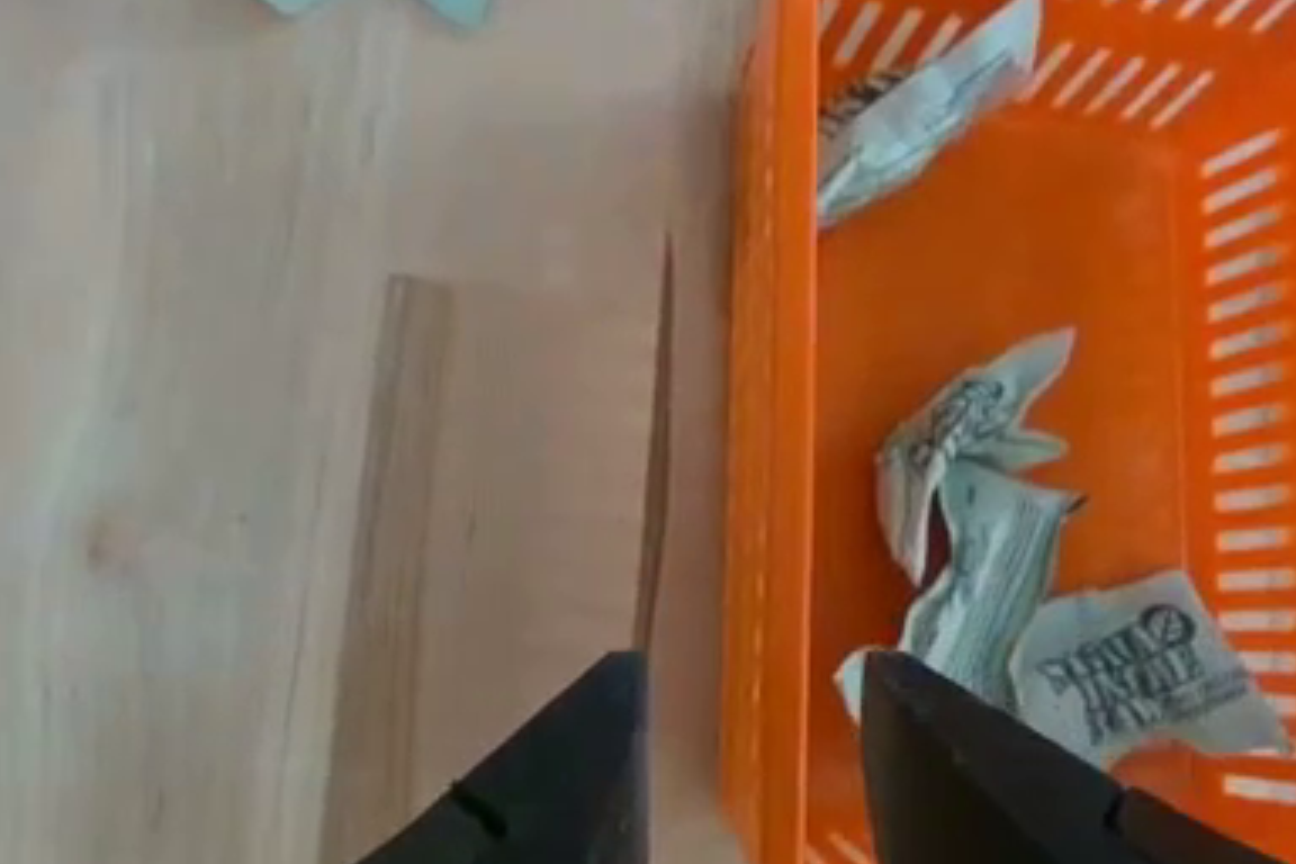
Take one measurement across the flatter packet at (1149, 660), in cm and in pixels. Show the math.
True size ≈ 2.7 cm
Edges: (1144, 580), (1156, 745)
Apparent size = √((1156 − 1144)² + (745 − 580)²) = 165 px
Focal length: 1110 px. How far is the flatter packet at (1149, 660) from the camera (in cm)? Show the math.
Distance from the camera = focal length × true size ÷ apparent size = 1110 × 2.7 ÷ 165 = 18.2 cm
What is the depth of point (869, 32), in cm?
17.5
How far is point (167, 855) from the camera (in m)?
0.148
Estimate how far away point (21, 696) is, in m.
0.146
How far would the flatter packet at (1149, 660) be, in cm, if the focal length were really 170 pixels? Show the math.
Distance from the camera = focal length × true size ÷ apparent size = 170 × 2.7 ÷ 165 = 2.8 cm
